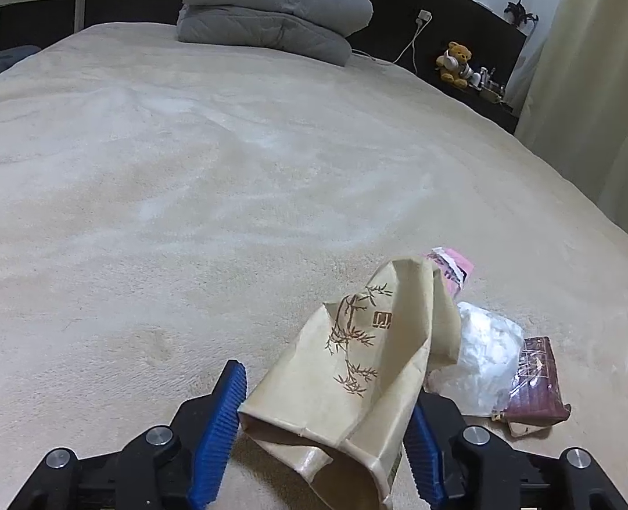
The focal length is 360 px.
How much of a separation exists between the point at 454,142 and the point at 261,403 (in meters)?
0.65

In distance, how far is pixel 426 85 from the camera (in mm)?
1297

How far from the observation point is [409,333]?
0.336ft

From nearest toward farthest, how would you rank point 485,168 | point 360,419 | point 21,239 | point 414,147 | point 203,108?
point 360,419
point 21,239
point 203,108
point 414,147
point 485,168

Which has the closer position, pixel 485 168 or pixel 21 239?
pixel 21 239

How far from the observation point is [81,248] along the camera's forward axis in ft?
0.58

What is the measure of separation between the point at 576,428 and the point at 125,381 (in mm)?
263

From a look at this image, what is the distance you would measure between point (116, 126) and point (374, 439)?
36.7 cm

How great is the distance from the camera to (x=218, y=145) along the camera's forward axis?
1.047ft

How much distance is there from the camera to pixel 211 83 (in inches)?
20.66

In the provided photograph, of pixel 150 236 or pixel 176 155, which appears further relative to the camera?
pixel 176 155

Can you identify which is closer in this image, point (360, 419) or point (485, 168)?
point (360, 419)

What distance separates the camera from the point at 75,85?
16.33 inches

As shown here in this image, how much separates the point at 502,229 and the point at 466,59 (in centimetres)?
180.6

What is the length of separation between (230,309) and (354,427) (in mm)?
104

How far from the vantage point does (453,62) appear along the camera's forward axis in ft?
5.39

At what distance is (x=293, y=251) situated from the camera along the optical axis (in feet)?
0.73

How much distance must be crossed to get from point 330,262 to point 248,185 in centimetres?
9.8

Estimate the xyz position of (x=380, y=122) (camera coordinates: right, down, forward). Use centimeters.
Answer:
(10.6, -21.5, 54.4)

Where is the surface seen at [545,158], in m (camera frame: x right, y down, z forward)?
(1.216, -0.531, 1.564)

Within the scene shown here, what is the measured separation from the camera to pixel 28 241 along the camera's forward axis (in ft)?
0.55

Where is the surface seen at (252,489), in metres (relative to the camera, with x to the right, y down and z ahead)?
(-0.023, 0.085, 0.110)

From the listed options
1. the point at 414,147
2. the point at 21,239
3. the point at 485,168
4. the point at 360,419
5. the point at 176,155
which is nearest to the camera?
the point at 360,419
